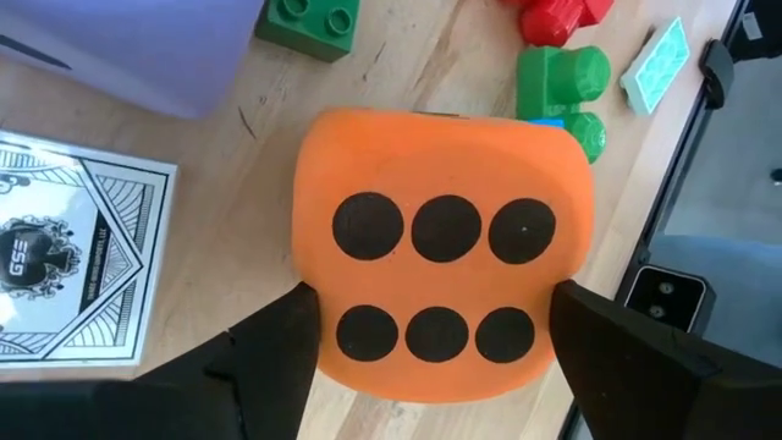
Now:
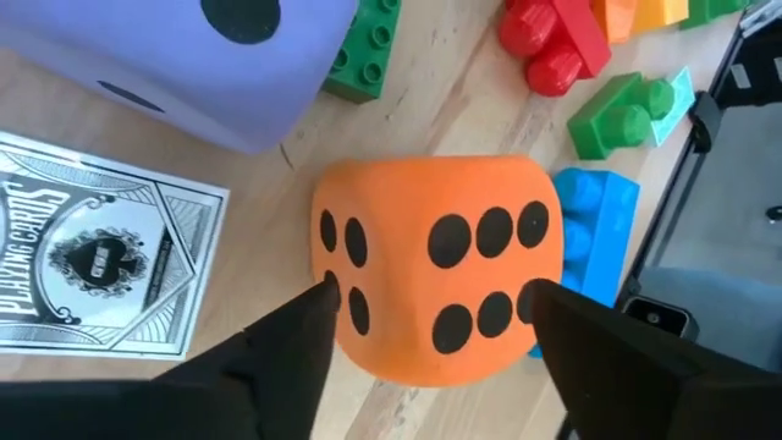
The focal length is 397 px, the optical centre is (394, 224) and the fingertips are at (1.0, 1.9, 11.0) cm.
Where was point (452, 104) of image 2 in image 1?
[439, 61]
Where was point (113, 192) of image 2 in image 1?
[26, 173]
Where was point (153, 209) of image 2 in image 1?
[81, 192]
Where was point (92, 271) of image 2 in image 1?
[10, 269]
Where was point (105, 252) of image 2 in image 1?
[24, 245]
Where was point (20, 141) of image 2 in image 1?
out of view
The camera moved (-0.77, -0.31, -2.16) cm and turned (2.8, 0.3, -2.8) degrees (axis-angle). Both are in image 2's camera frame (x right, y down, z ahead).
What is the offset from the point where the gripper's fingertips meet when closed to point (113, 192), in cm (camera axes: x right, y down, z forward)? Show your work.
In image 1: (26, 173)
Lens distortion: small
Corrected for the turn = (26, 173) rotated by (-2.8, -0.3, 2.8) degrees = (27, 175)
Disparity in x = 27 - 113 = -86 px
Pixels from centre = 27 - 394 = -367 px
Depth = (focal length × move right - pixels from centre × move ahead) / disparity = (397 × (-0.77) - (-367) × (-2.16)) / (-86) = (-305.69 - 792.72) / (-86) = -1098.41 / (-86) = 12.8 cm
Right of the camera = (x - centre x) × depth / focal length = (113 - 394) × 12.8 / 397 = -9.1 cm
Down from the camera = (y - centre y) × depth / focal length = (192 - 224) × 12.8 / 397 = -1.0 cm
Offset = (right, down, depth) - fingertips = (-9.1, -1.0, 12.8) - (1.0, 1.9, 11.0) = (-10.1, -2.9, 1.8) cm
Between the fingers? no
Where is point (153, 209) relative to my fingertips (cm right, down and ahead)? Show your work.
In image 1: (81, 192)
Lens distortion: small
Corrected for the turn = (81, 192) rotated by (-2.8, -0.3, 2.8) degrees = (80, 196)
Disparity in x = 80 - 153 = -73 px
Pixels from centre = 80 - 394 = -314 px
Depth = (focal length × move right - pixels from centre × move ahead) / disparity = (397 × (-0.77) - (-314) × (-2.16)) / (-73) = (-305.69 - 678.24) / (-73) = -983.93 / (-73) = 13.5 cm
Right of the camera = (x - centre x) × depth / focal length = (153 - 394) × 13.5 / 397 = -8.2 cm
Down from the camera = (y - centre y) × depth / focal length = (209 - 224) × 13.5 / 397 = -0.5 cm
Offset = (right, down, depth) - fingertips = (-8.2, -0.5, 13.5) - (1.0, 1.9, 11.0) = (-9.2, -2.4, 2.5) cm
Between the fingers? no
